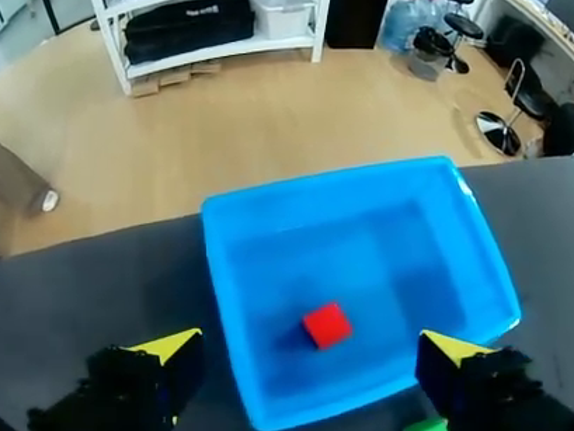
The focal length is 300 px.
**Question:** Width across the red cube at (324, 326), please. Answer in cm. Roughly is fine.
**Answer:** Maybe 3 centimeters.

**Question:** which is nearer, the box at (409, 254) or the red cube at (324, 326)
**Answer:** Going with the red cube.

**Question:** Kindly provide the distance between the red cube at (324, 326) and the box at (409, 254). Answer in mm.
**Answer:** Approximately 120 millimeters.

